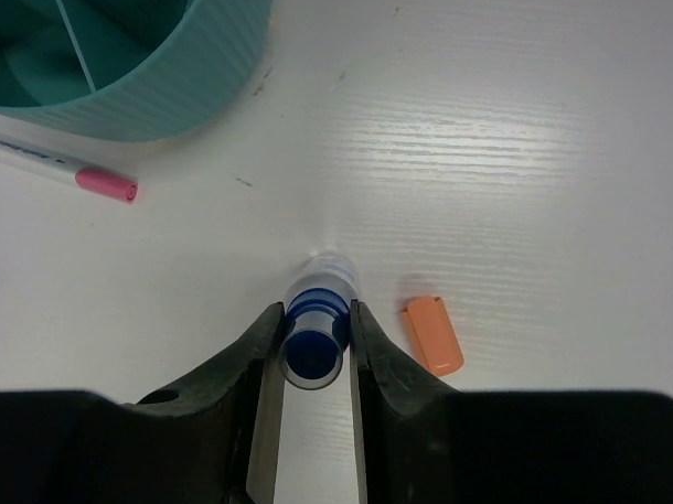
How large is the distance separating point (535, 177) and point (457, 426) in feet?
0.738

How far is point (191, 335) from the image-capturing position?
24.8 centimetres

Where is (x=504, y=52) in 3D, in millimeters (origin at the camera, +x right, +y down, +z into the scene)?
(87, -104, 226)

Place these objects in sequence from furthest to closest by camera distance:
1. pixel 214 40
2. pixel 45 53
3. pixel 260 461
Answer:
pixel 45 53
pixel 214 40
pixel 260 461

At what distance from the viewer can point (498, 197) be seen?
9.10 inches

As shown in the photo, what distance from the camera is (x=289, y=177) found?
238 millimetres

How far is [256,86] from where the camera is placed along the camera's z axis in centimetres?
23.6

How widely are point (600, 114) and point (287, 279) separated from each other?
0.186m

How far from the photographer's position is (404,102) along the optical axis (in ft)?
0.758

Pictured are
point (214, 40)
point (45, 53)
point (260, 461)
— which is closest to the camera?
point (260, 461)

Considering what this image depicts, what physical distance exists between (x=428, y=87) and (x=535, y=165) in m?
0.070

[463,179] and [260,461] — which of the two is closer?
[260,461]

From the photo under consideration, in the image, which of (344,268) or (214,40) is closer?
(214,40)

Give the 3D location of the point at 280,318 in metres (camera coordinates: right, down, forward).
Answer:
(-0.016, 0.020, 0.129)

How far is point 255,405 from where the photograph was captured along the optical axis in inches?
3.35

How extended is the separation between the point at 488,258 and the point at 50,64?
0.802 ft

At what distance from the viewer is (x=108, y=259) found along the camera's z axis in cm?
24.8

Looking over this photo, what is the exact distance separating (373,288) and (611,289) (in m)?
0.127

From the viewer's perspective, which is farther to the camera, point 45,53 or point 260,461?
point 45,53

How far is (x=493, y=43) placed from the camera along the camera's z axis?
22.6cm

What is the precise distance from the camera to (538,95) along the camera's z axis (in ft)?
0.742

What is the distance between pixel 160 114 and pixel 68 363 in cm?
16.5

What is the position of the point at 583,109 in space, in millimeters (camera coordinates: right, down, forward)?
(128, -74, 225)
